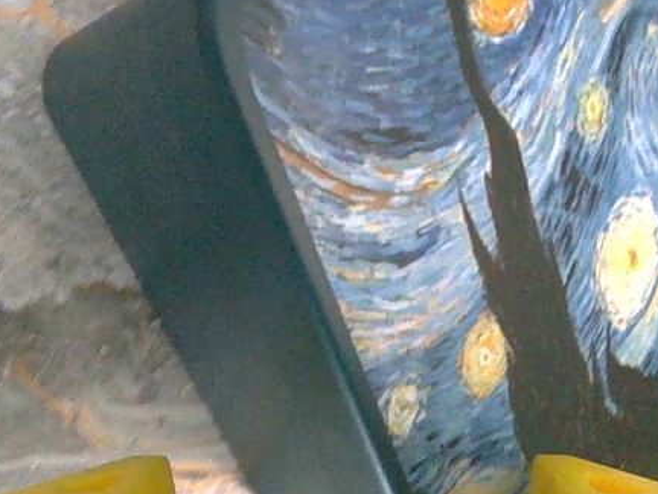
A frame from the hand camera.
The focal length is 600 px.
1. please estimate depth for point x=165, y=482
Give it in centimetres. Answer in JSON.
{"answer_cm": 9.0}
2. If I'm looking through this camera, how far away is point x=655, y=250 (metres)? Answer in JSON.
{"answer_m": 0.108}
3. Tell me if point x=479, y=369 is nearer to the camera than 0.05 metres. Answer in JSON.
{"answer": false}
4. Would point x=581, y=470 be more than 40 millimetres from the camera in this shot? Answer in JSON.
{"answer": true}
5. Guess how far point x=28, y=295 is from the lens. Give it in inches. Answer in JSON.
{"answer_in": 4.5}
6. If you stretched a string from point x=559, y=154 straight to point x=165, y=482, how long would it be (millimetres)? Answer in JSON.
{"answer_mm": 76}
